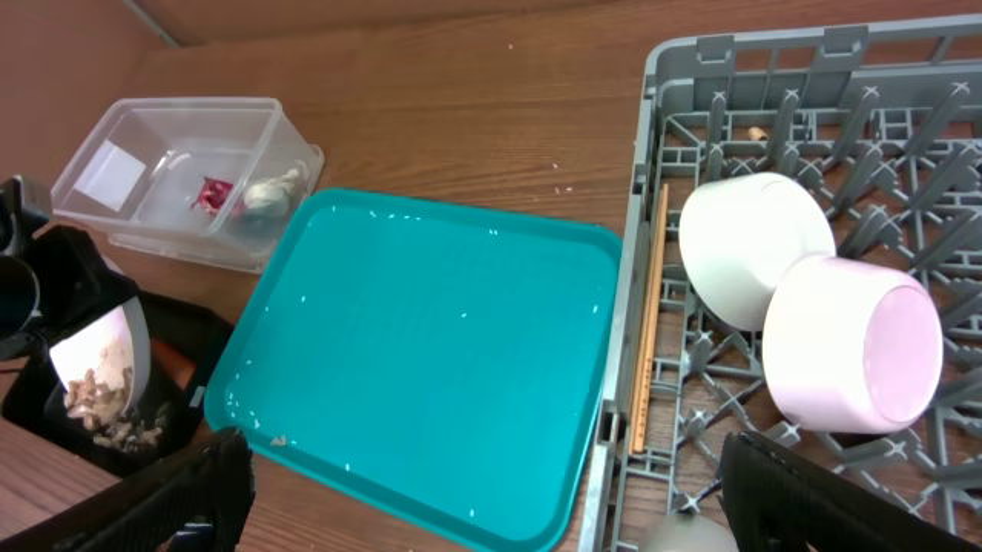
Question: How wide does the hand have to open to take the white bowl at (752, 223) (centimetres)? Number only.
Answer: 11

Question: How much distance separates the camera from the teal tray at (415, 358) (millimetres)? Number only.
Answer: 495

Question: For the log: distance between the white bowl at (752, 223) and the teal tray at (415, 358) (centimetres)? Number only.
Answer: 32

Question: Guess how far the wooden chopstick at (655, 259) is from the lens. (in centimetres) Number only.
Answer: 44

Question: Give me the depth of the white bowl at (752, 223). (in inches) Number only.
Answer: 13

